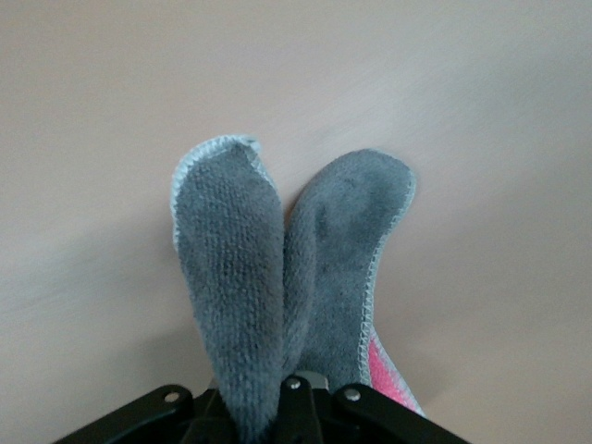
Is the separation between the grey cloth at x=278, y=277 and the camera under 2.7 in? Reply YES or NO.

NO

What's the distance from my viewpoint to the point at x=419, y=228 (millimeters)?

approximately 190 mm

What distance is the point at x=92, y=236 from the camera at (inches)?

approximately 7.3 in

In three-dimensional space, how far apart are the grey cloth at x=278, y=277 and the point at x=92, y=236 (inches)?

approximately 4.9 in

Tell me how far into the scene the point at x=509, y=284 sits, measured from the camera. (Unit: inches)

approximately 7.7 in

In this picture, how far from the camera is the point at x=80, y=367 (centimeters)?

approximately 19.2 cm

